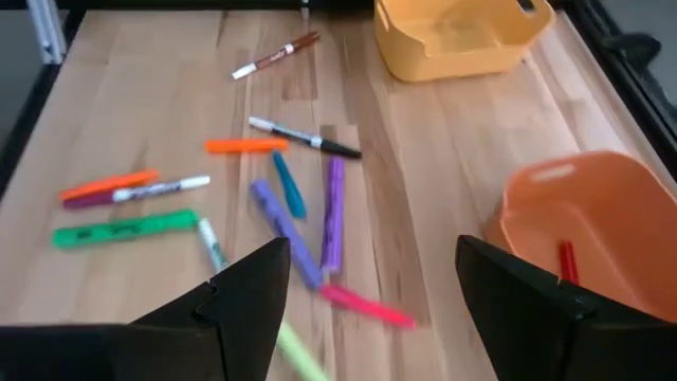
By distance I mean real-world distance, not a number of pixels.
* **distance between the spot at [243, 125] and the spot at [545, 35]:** 46.4 cm
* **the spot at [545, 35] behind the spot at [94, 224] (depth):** 20.2 cm
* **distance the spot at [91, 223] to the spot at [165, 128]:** 12.5 cm
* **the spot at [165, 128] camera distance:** 38.7 cm
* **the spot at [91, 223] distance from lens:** 32.6 cm
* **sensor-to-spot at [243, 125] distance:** 39.5 cm
